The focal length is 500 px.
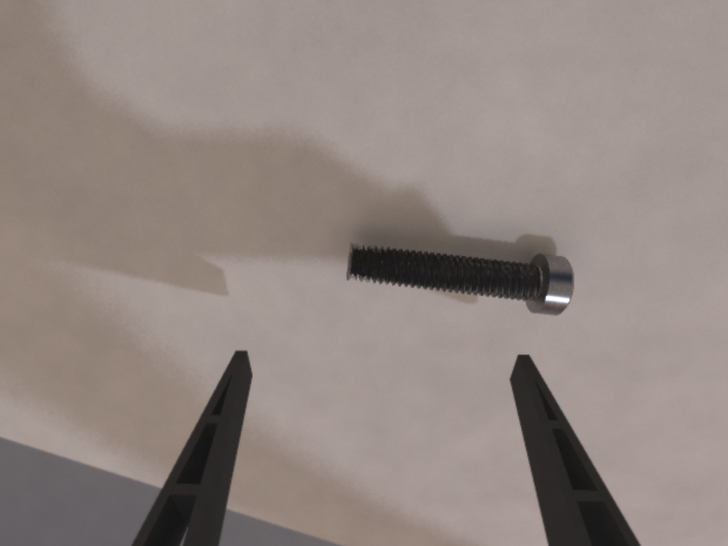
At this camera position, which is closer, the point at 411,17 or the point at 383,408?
the point at 411,17

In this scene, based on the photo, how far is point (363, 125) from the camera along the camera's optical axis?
0.13 meters

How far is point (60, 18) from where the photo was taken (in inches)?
4.60

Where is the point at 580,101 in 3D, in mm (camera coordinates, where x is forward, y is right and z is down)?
(126, 55, -43)

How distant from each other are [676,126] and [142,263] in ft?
0.54

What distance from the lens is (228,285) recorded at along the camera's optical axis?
0.560ft

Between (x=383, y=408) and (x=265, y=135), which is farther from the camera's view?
(x=383, y=408)

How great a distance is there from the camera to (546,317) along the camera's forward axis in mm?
176

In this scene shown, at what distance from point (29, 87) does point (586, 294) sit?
17.6 centimetres

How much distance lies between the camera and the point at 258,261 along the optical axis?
0.535 ft

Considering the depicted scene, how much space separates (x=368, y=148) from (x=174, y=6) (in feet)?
0.19

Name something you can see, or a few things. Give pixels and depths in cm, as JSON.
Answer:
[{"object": "bolt", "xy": [470, 275], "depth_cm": 14.8}]

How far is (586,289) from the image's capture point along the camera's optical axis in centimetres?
16.7

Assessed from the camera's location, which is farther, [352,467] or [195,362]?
[352,467]

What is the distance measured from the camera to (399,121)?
13.1cm

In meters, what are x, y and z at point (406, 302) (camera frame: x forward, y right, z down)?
(0.173, 0.015, 0.010)

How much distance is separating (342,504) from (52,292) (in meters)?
0.18

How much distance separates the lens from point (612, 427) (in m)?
0.22
